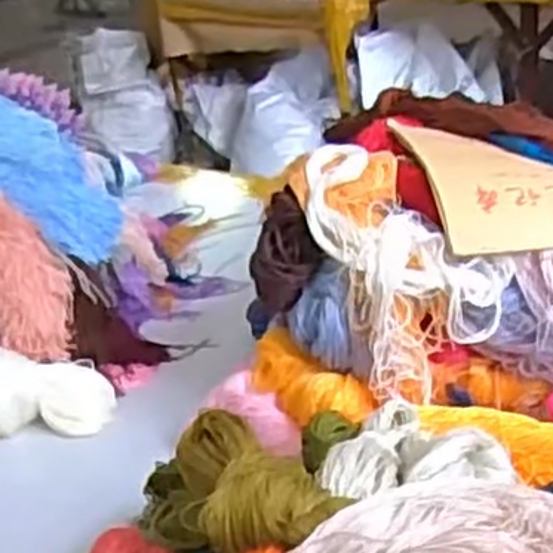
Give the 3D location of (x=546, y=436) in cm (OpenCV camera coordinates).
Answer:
(21.5, 12.5, 72.5)

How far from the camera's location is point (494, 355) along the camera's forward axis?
2.581 feet

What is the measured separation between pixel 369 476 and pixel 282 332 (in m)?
0.252

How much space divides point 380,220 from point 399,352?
10.6 centimetres

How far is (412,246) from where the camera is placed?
2.465 ft

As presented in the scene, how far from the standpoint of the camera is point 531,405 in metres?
0.781

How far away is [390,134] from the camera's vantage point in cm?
87.4

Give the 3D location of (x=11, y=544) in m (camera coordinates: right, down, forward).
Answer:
(-0.219, 0.223, 0.792)

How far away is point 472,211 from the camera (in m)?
0.757

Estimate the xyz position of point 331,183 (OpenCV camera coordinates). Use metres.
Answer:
(0.046, -0.074, 0.791)

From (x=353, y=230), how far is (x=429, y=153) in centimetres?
9.9

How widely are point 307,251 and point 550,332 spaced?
211mm

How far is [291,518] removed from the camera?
1.772 feet

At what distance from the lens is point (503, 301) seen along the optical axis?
2.553 ft

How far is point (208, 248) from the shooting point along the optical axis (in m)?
1.305

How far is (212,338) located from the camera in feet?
3.584

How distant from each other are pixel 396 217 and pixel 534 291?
0.129 m
